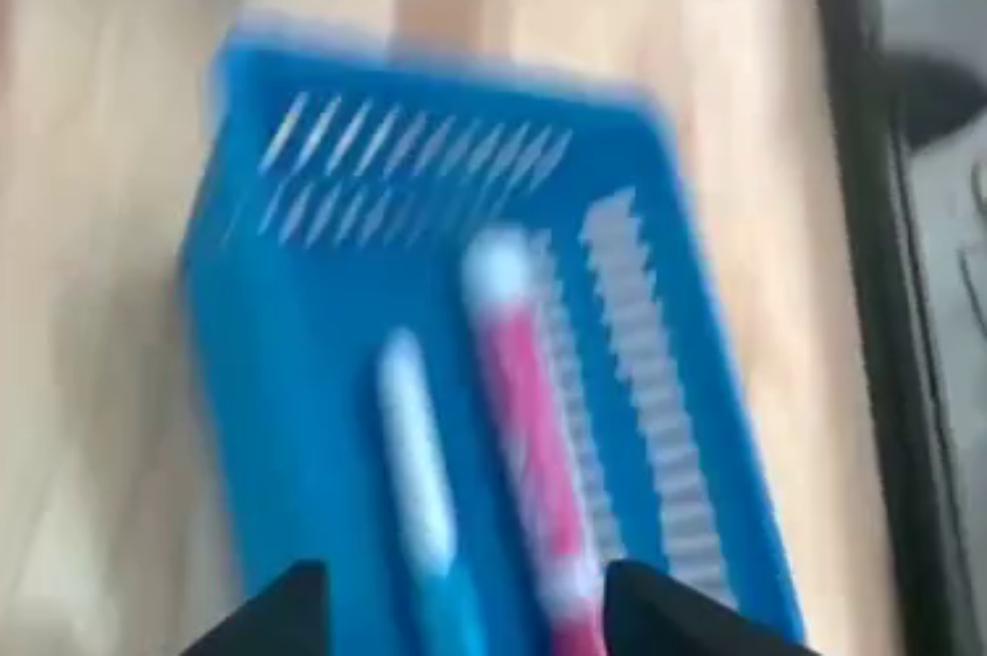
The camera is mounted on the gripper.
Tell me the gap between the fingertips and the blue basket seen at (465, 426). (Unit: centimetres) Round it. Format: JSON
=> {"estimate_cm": 11}
